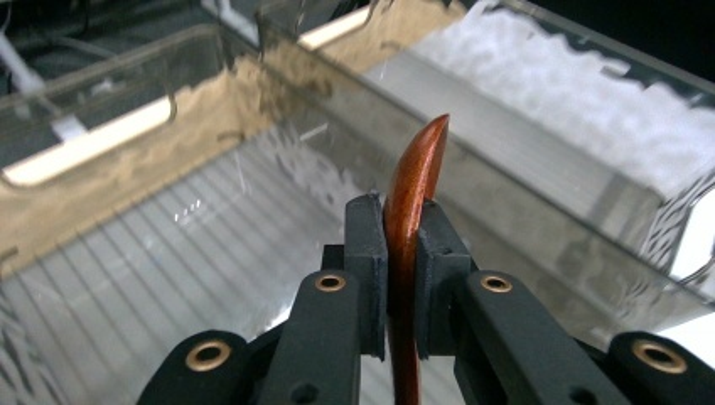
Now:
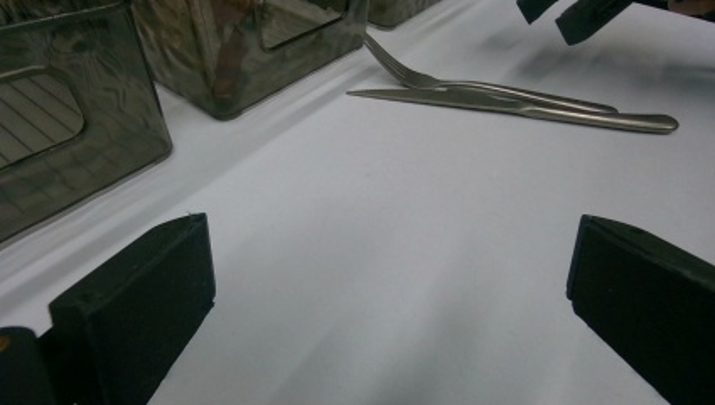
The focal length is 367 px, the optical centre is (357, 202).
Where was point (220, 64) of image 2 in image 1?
out of view
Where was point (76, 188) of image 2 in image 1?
out of view
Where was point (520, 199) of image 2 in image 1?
out of view
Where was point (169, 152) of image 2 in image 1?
out of view
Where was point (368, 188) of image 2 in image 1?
out of view
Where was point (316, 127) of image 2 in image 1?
out of view
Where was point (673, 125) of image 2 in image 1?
out of view
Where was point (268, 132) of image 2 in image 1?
out of view
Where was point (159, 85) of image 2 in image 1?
out of view
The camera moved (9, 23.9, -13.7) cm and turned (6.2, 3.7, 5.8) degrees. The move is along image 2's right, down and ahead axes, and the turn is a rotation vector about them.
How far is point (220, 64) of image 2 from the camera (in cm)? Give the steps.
Same point in image 1: out of view, so can't triangulate
Depth by eye ≈ 19.7 cm
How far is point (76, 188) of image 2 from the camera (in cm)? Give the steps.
Same point in image 1: out of view, so can't triangulate
Depth by eye ≈ 16.3 cm
